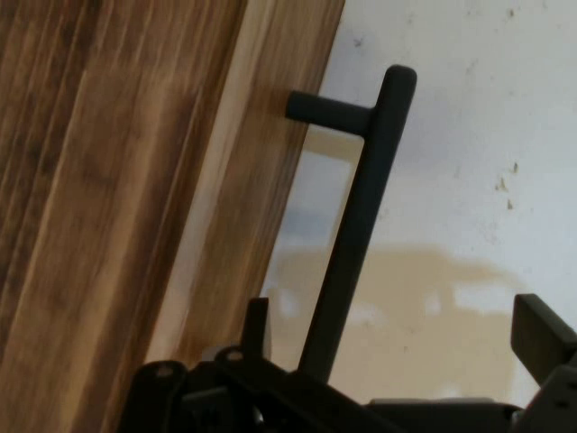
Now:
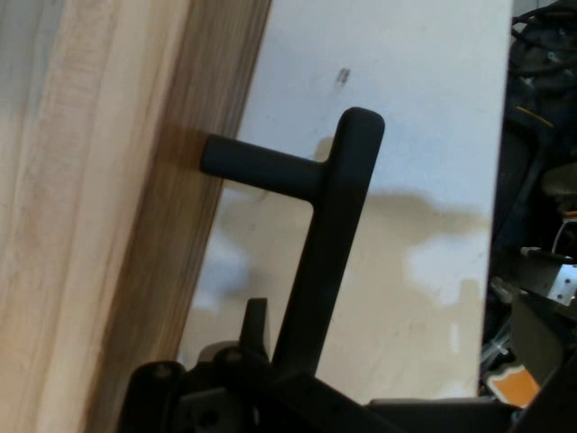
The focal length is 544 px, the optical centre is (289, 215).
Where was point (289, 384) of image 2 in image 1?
on the gripper
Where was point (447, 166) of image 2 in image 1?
out of view
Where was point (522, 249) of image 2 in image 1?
out of view
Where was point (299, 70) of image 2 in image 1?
out of view
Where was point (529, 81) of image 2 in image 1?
out of view
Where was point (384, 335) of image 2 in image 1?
out of view
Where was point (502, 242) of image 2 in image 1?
out of view
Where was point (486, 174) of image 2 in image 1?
out of view
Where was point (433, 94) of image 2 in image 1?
out of view
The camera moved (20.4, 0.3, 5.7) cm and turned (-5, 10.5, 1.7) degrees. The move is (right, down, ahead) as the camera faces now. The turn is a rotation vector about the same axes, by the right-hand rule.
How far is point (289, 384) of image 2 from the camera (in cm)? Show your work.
In image 1: it moves with the camera, so can't triangulate
Depth by eye ~ 10.8 cm
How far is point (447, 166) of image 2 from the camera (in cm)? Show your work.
In image 1: out of view, so can't triangulate
Depth by eye ~ 24.3 cm
